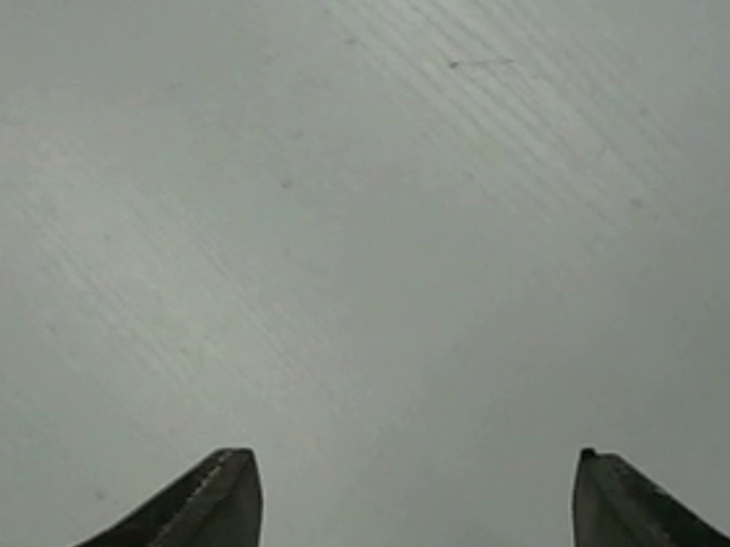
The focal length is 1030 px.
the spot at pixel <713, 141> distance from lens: 32.9 cm
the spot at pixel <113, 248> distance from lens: 36.5 cm
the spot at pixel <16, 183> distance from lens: 37.1 cm
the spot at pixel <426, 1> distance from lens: 34.5 cm
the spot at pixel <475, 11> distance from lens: 34.2 cm
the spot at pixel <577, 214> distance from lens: 33.7 cm
